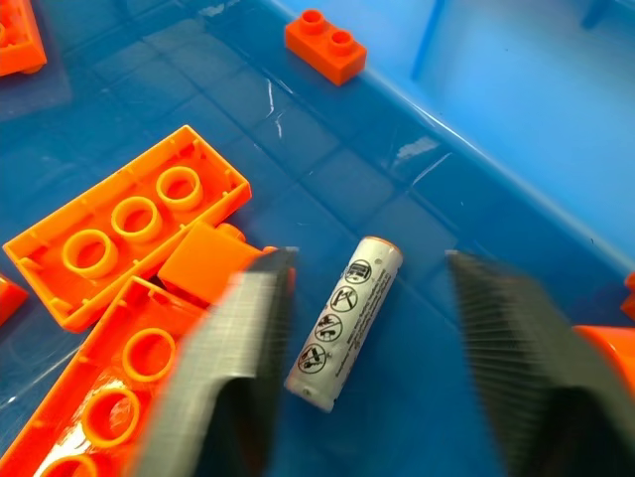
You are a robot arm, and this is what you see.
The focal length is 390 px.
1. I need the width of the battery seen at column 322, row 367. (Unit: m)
Around 0.014 m.
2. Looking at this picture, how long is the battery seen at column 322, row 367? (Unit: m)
Around 0.053 m.
